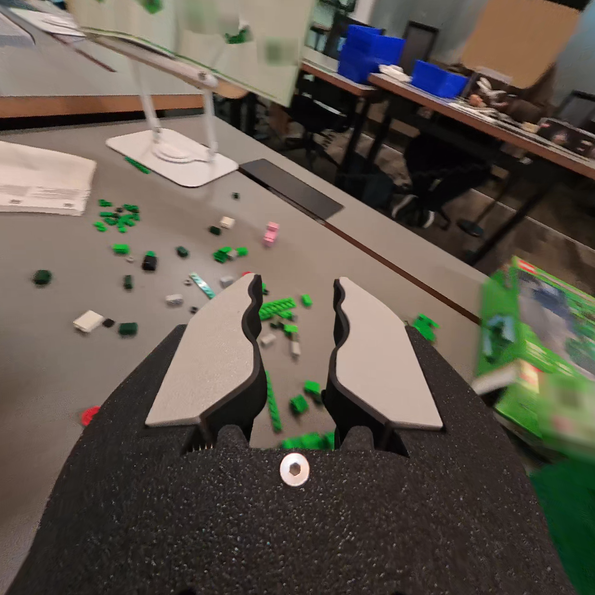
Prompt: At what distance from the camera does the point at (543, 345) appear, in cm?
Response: 31.9

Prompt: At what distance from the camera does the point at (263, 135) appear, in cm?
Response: 252.2

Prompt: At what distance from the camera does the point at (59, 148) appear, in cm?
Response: 46.0

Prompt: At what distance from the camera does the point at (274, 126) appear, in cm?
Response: 270.1

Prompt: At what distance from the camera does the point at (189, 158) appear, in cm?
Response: 53.5

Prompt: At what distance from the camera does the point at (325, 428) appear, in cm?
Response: 26.6

